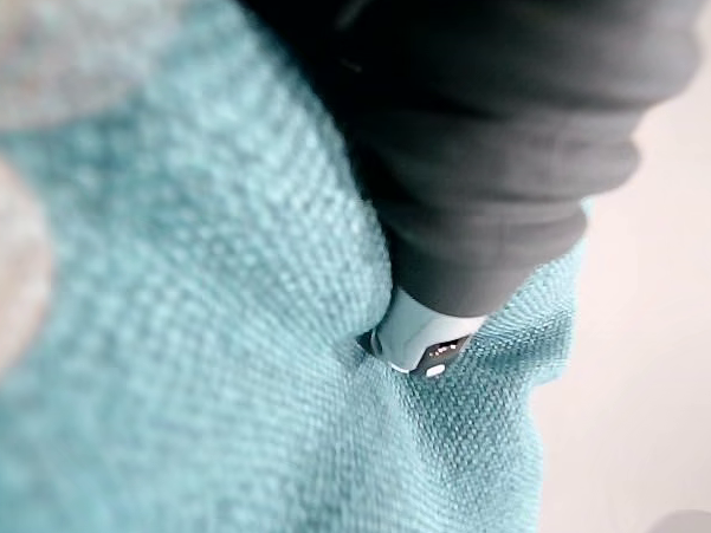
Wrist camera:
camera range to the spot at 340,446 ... 3.0 in
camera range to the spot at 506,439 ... 3.9 in
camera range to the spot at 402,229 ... 2.7 in
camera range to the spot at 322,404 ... 3.0 in
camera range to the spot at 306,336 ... 3.0 in
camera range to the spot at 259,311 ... 2.6 in
